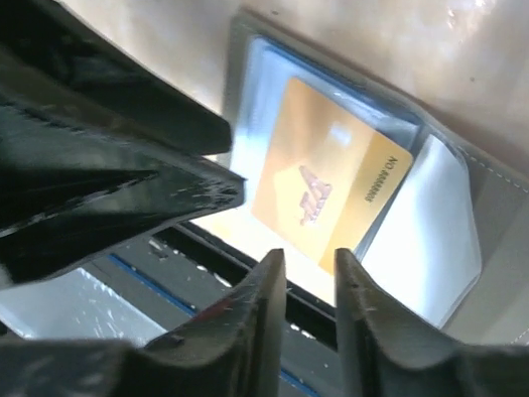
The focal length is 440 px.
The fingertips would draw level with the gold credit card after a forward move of 0.039 m.
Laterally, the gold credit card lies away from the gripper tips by 0.009 m to the right.
